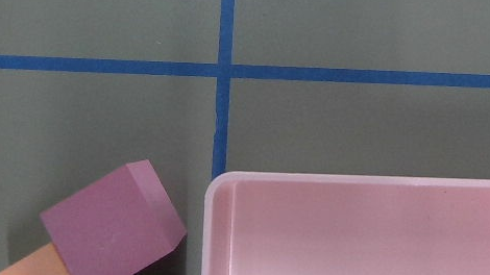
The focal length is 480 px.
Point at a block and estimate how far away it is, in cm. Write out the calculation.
Position in the image: (120, 223)
Endpoints: (62, 258), (168, 197)
Apparent size = sqrt((168 - 62)^2 + (258 - 197)^2) = 122 px
Actual size: about 7.5 cm
Depth = focal length * actual size / apparent size = 480 * 7.5 / 122 = 29.5 cm
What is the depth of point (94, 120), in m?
0.36
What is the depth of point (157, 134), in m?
0.36
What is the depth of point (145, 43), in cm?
36.3
